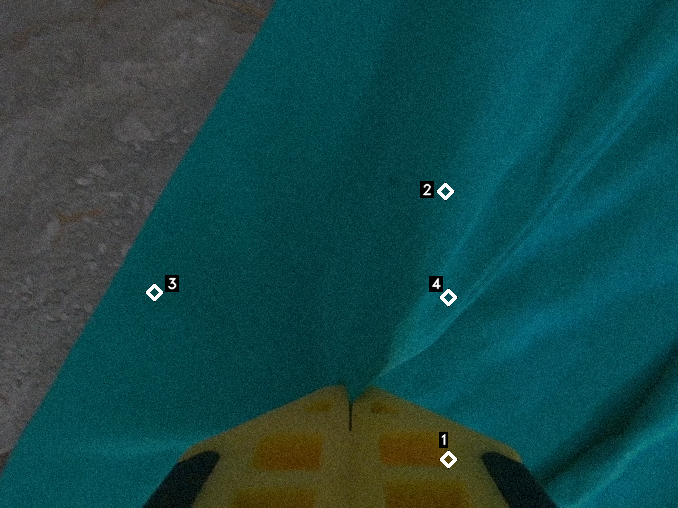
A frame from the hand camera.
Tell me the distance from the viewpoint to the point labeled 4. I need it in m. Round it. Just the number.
0.11
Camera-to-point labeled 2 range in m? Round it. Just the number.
0.10
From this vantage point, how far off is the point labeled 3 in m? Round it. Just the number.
0.12
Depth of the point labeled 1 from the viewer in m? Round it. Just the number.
0.06
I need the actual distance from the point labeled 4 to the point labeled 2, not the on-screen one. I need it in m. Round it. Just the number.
0.03
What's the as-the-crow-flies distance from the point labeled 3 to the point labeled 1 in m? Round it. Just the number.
0.10
